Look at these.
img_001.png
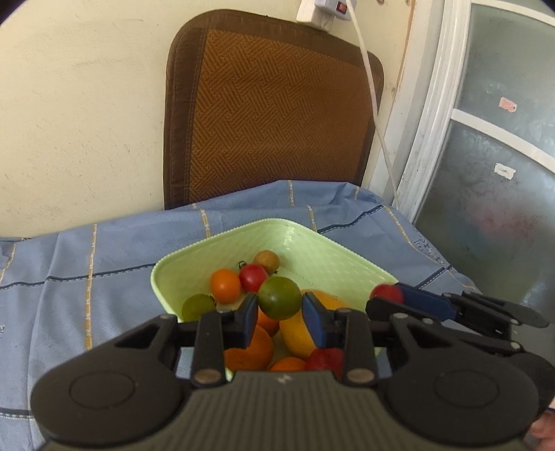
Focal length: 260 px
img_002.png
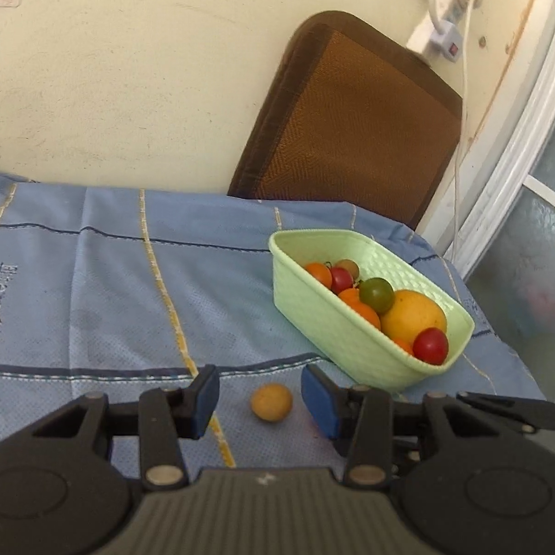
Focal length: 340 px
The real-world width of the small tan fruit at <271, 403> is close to 1.0 inches.
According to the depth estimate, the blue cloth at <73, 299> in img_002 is 8.1 inches from the camera.
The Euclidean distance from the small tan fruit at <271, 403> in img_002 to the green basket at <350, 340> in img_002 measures 3.1 inches.
